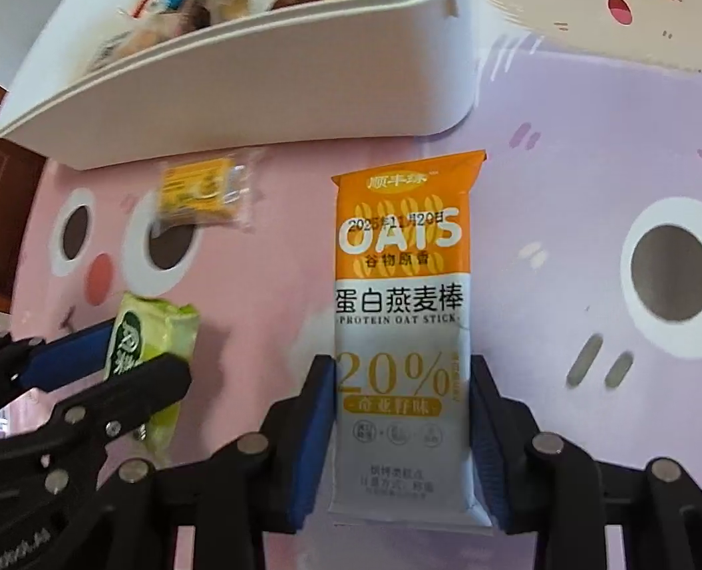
the spot at pixel (136, 128)/the spot at pixel (526, 230) closer to camera: the spot at pixel (526, 230)
the spot at pixel (50, 324) observed depth: 24 cm
camera depth of the spot at pixel (269, 183): 19 cm
line length the spot at pixel (269, 183) to the spot at pixel (621, 388): 18 cm
the spot at pixel (621, 388) behind the spot at pixel (435, 483) (depth): 2 cm
depth at the spot at pixel (343, 563): 14 cm
